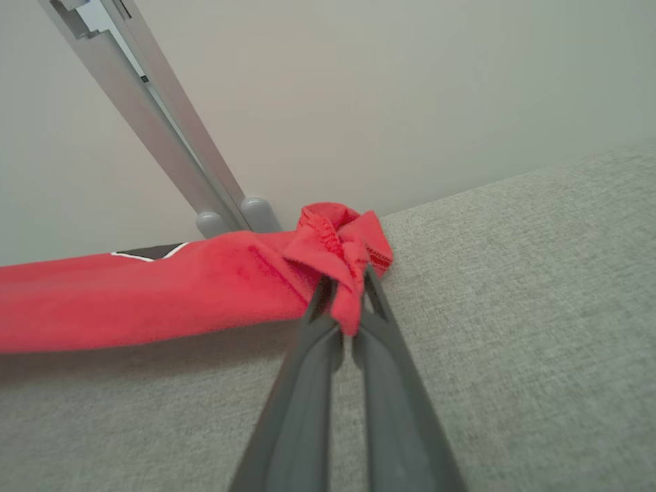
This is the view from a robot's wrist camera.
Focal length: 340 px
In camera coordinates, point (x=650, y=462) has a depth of 8 cm.
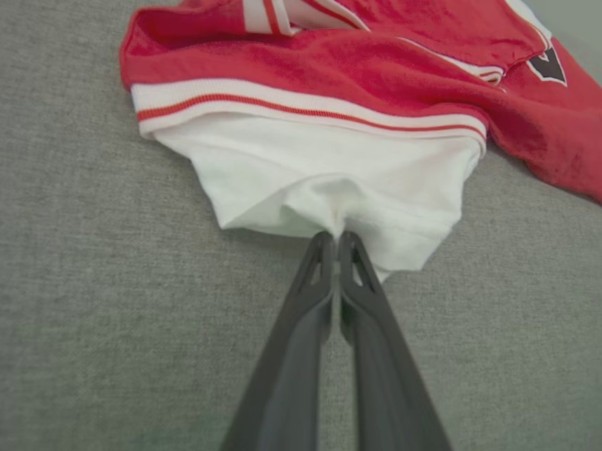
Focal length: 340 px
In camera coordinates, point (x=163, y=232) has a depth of 12 cm.
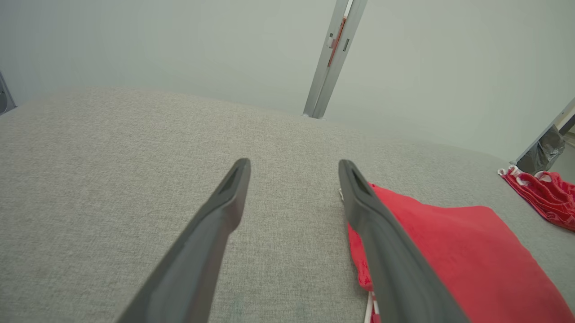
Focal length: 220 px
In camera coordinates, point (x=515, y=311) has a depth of 17 cm.
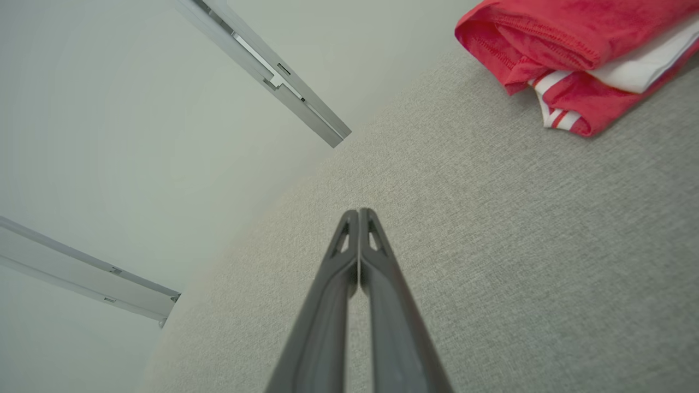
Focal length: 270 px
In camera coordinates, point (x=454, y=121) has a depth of 25 cm.
